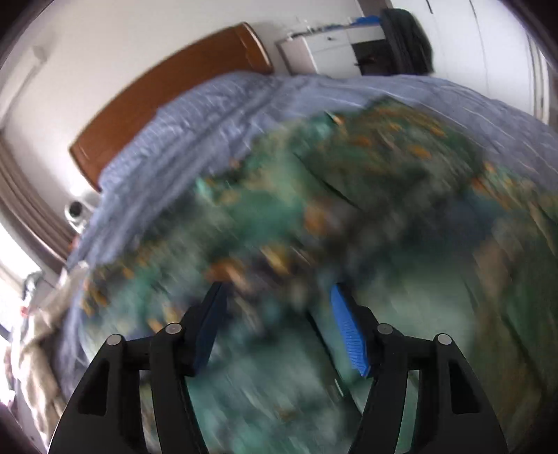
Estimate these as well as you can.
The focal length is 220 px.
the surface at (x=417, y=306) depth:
10.6 centimeters
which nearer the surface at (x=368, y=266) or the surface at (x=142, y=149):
The surface at (x=368, y=266)
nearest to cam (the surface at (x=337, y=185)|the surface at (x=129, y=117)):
The surface at (x=337, y=185)
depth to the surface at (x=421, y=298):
10.9 centimeters
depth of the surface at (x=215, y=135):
64.7 centimeters
